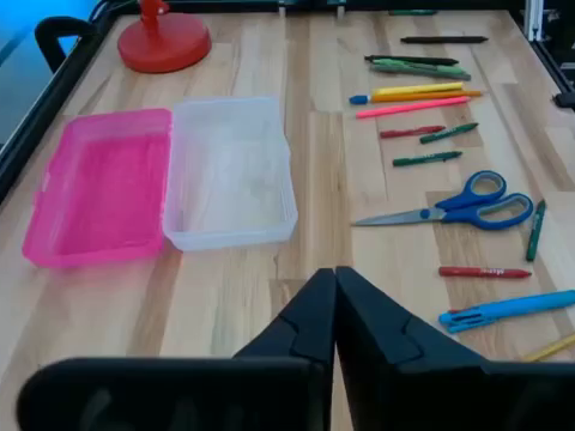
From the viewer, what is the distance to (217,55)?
63.4 cm

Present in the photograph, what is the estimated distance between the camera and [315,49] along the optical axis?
63.5 centimetres

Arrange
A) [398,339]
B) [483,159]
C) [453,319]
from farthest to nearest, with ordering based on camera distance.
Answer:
[483,159], [453,319], [398,339]

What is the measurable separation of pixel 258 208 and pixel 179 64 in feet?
1.042

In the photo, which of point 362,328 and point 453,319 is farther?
point 453,319

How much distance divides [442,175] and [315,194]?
6.07 inches

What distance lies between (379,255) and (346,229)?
4.5 centimetres

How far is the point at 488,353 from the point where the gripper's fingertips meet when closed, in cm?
28.6

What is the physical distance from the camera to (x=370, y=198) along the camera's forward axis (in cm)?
43.8

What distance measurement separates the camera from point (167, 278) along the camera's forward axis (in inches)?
15.19

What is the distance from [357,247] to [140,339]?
0.223 metres

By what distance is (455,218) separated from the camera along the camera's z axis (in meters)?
0.406

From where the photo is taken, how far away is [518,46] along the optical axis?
0.622 metres

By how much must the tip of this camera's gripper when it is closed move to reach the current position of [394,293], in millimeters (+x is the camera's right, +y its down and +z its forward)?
(88, 54, 255)

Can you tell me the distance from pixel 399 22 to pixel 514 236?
1.527 feet

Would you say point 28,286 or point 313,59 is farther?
point 313,59

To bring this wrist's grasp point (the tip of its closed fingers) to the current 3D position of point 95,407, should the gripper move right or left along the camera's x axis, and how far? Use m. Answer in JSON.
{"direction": "left", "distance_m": 0.032}

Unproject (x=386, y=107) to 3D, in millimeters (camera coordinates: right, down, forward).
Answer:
(138, -151, 535)

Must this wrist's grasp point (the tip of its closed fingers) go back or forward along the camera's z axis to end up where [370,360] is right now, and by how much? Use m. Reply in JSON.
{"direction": "back", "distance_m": 0.041}

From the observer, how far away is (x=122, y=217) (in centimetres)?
43.1

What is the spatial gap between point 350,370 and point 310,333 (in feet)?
0.080

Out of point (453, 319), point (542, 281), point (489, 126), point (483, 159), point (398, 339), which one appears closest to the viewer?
point (398, 339)

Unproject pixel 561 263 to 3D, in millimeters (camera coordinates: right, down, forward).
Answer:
(274, 49, 375)

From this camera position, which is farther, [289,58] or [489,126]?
[289,58]

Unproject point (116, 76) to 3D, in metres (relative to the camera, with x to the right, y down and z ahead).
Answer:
(-0.263, -0.216, 0.607)

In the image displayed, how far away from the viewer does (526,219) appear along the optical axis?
0.409 metres

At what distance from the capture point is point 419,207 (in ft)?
1.399
